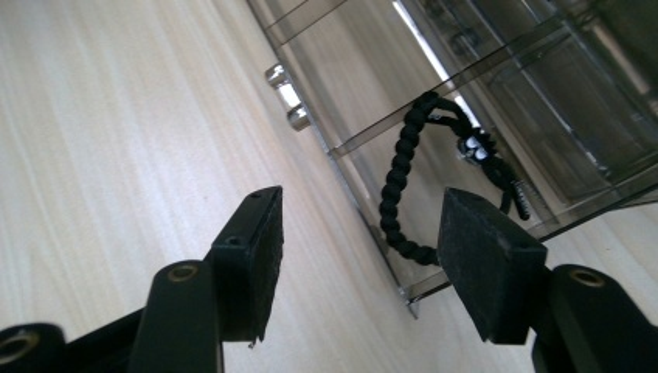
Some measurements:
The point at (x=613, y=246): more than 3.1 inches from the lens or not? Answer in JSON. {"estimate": true}
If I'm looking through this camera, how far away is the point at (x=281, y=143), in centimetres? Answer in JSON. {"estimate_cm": 19.2}
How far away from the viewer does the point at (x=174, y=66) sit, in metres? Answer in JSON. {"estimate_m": 0.207}
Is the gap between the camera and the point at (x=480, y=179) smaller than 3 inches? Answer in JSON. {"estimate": false}
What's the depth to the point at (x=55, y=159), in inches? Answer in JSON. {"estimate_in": 7.8}
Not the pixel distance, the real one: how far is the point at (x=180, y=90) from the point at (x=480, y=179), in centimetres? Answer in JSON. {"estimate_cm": 18.0}
